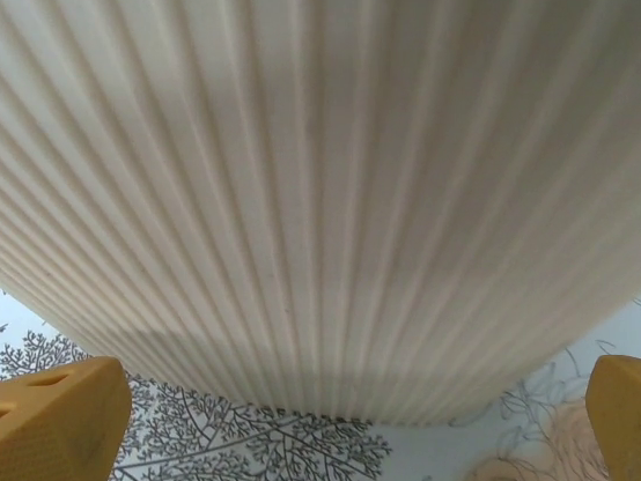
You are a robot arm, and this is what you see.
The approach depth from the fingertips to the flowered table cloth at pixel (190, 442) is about 34 millimetres.
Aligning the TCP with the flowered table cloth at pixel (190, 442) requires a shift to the left.
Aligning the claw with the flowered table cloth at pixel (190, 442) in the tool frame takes 56 millimetres left and 64 millimetres down.
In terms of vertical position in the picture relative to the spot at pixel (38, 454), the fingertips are further up.
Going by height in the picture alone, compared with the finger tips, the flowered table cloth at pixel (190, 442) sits lower.
